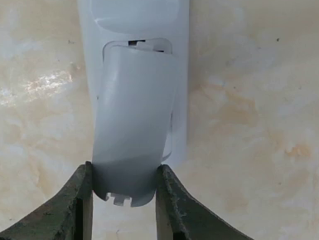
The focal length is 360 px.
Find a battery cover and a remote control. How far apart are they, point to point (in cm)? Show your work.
Battery cover: at (132, 130), depth ≈ 13.1 cm
Remote control: at (139, 4), depth ≈ 13.3 cm
Offset across the image ≈ 4.6 cm
Depth offset = 13.3 − 13.1 = 0.2 cm
Straight-line distance = √(offset across the image² + depth offset²) = √(4.6² + 0.2²) = 4.6 cm
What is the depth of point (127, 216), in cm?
22.0
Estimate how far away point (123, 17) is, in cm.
13.5
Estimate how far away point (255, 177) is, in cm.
20.9
